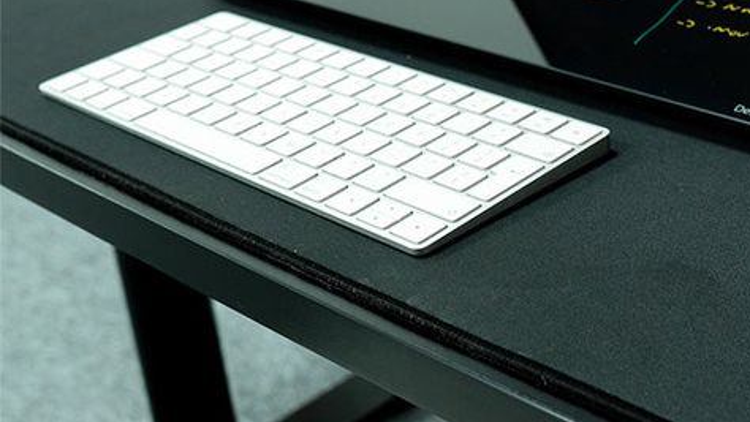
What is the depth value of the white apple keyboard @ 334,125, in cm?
I'd say 89.1 cm.
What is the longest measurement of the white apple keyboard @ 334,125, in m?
Looks like 0.258 m.
